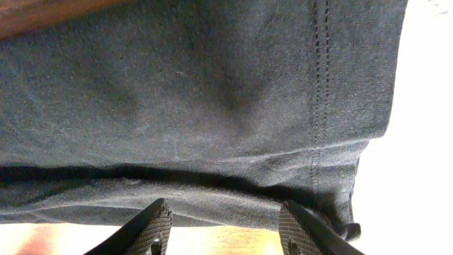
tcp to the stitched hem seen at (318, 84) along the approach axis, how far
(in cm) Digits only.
2.2
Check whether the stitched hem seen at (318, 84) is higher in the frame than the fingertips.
yes
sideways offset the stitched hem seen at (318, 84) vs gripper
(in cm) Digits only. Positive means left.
-3.9
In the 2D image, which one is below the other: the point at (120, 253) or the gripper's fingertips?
the point at (120, 253)
